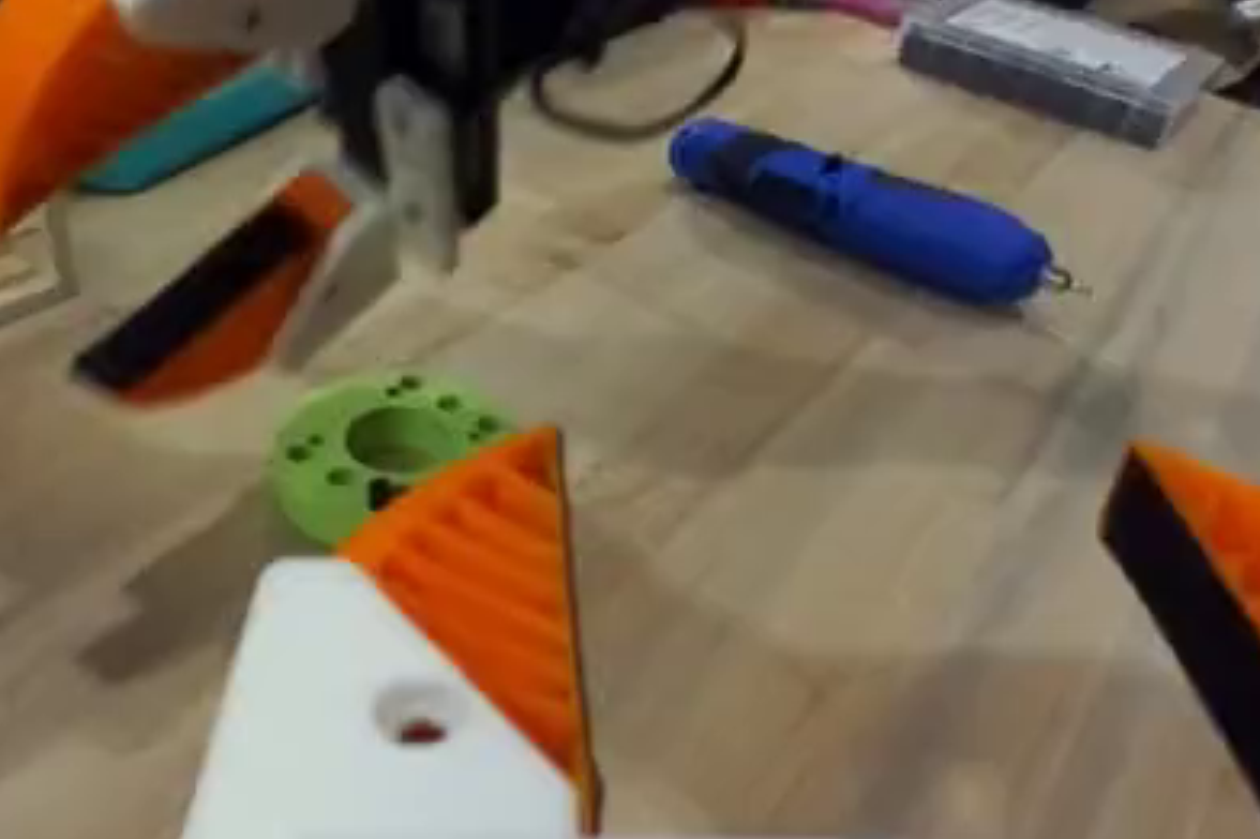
the screwdriver at (856, 200)_width (inches) ... 1.7
the screwdriver at (856, 200) longest visible dimension (inches) ... 8.9
3D dist the screwdriver at (856, 200) to the green disc at (393, 448) (inches) ... 11.0
